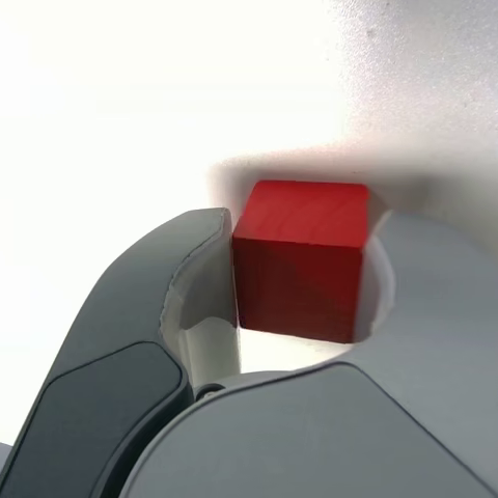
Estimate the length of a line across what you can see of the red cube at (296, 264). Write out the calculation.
Physical size ≈ 5.4 cm
Endpoints: (287, 334), (307, 181)
Size in the image = √((307 - 287)² + (334 - 181)²) = 154 px
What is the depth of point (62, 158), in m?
0.173
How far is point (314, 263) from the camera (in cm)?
11.4
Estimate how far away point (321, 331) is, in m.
0.124
